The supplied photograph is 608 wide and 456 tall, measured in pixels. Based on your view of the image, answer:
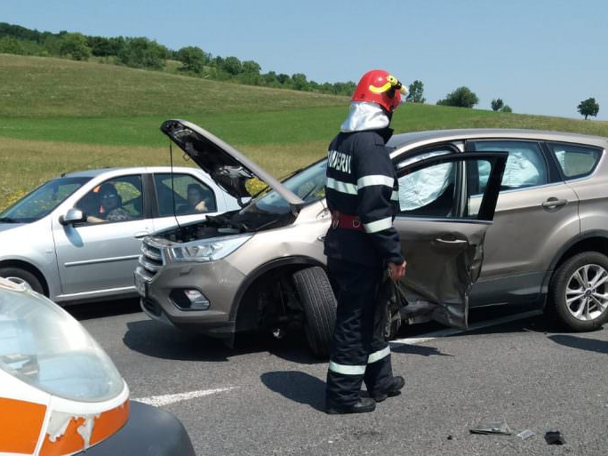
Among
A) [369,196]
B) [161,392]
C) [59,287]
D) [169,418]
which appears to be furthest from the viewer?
[59,287]

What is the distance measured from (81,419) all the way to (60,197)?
261 inches

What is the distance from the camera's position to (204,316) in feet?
18.6

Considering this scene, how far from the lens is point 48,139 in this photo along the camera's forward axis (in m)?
43.0

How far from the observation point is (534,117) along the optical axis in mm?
62485

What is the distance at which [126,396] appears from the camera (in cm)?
236

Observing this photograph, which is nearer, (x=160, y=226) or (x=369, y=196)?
(x=369, y=196)

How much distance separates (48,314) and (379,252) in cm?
251

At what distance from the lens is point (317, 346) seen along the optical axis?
568 cm

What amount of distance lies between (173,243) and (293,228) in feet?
3.24

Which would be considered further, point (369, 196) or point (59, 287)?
point (59, 287)

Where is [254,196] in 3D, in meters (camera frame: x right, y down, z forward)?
(-0.48, -0.30, 7.23)

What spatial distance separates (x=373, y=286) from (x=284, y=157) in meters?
34.7

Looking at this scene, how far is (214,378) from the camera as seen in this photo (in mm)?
5515

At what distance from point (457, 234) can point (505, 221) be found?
900 mm

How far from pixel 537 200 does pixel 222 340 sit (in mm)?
3017

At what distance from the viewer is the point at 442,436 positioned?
4281 millimetres

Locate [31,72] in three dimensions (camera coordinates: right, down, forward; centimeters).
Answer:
(-2635, -1505, 7229)

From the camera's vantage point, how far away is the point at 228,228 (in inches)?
244

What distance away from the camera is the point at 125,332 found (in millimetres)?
7192

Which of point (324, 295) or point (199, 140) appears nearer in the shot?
point (324, 295)

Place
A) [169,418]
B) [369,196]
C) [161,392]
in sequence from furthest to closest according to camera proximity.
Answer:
1. [161,392]
2. [369,196]
3. [169,418]

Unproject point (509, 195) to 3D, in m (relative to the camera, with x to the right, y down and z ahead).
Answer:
(1.77, -0.28, 6.38)
